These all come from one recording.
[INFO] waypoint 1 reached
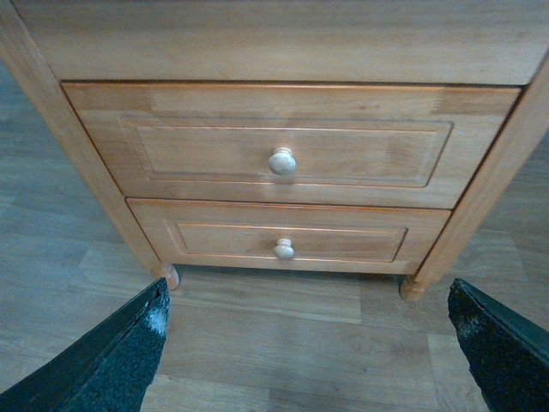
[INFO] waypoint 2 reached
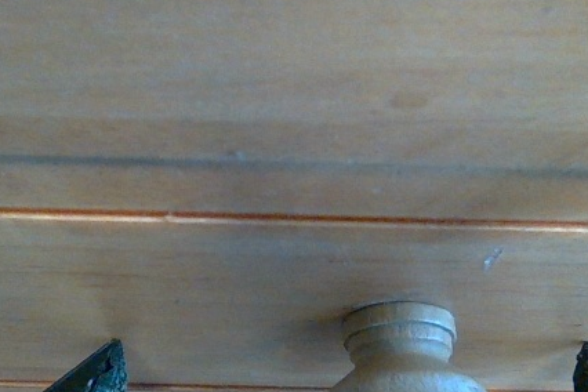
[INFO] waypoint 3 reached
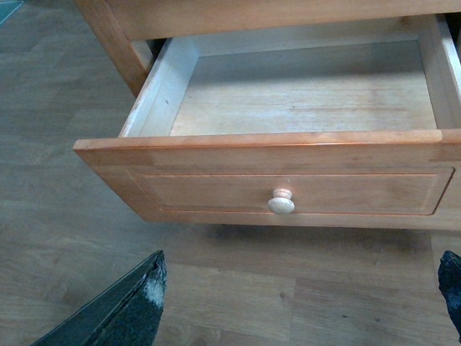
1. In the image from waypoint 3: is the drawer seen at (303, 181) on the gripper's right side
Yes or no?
yes
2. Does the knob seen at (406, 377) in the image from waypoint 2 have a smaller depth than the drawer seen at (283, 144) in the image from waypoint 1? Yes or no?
yes
